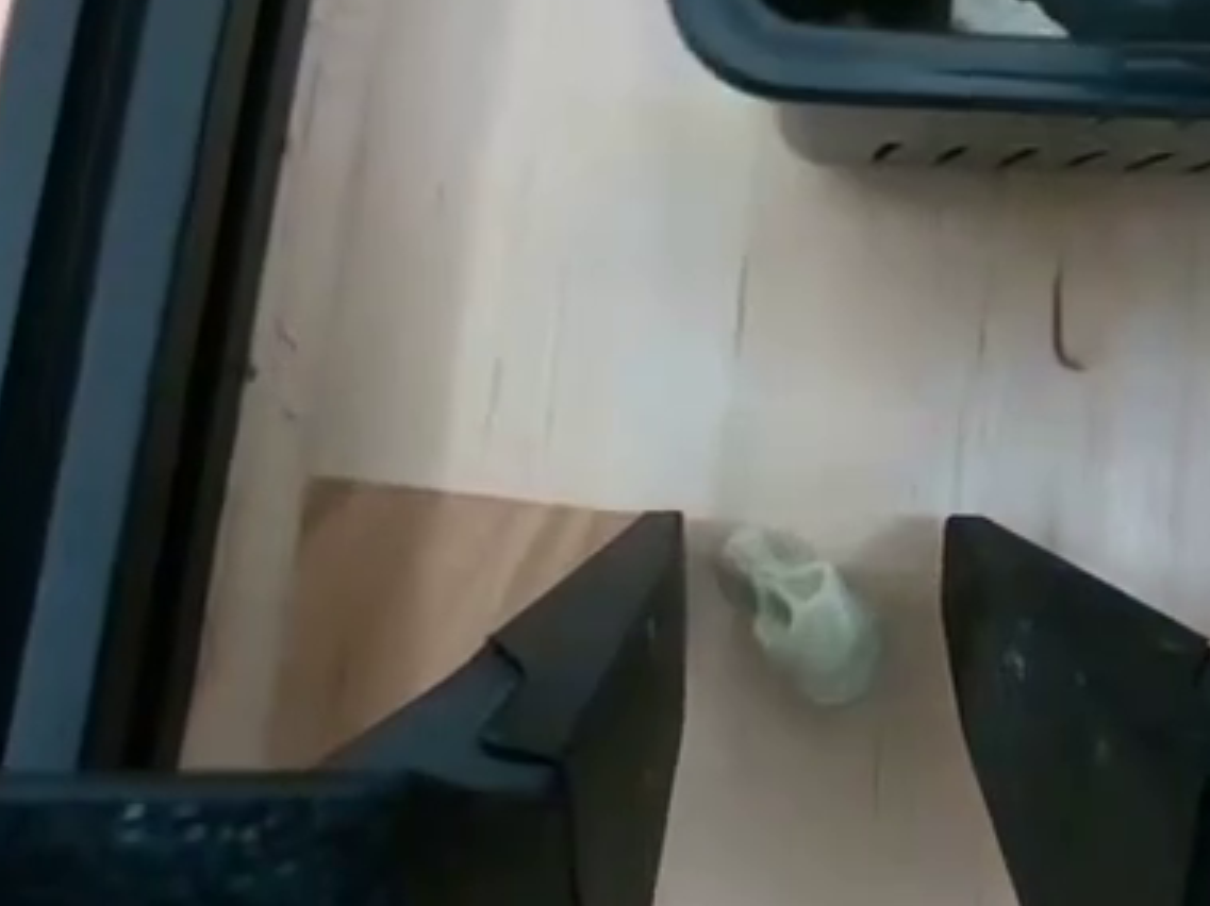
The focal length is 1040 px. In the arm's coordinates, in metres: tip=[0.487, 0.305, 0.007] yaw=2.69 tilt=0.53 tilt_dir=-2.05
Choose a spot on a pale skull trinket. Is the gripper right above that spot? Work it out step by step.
Pale skull trinket: pixel (802, 614)
Spot straight below the gripper: (818, 559)
Offset right in the picture ≈ -0.002 m
Offset up in the picture ≈ -0.005 m
Picture right, in the arm's axes = (cos(yaw), sin(yaw)) = (cos(2.69), sin(2.69)) = (-0.900, 0.436)
Picture up, in the arm's axes = (-sin(yaw), cos(yaw)) = (-0.436, -0.900)
Move = offset right * picture right + offset up * picture up = -0.002 * (-0.900, 0.436) + (-0.005) * (-0.436, -0.900) = (0.004, 0.004) m
New position = tip + move = (0.487, 0.305) + (0.004, 0.004) = (0.491, 0.309) m
Length of the move = sqrt(0.004^2 + 0.004^2) = 0.006 m
Lined up (within 0.02 m)? 0.006 < 0.02, so yes
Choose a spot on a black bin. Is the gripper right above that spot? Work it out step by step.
Black bin: pixel (1131, 68)
Spot straight below the gripper: (818, 559)
Offset right in the picture ≈ 0.016 m
Offset up in the picture ≈ 0.031 m
Picture right, in the arm's axes = (cos(yaw), sin(yaw)) = (cos(2.69), sin(2.69)) = (-0.900, 0.436)
Picture up, in the arm's axes = (-sin(yaw), cos(yaw)) = (-0.436, -0.900)
Move = offset right * picture right + offset up * picture up = 0.016 * (-0.900, 0.436) + 0.031 * (-0.436, -0.900) = (-0.028, -0.021) m
New position = tip + move = (0.487, 0.305) + (-0.028, -0.021) = (0.459, 0.284) m
Length of the move = sqrt((-0.028)^2 + (-0.021)^2) = 0.035 m
Lined up (within 0.02 m)? 0.035 >= 0.02, so no
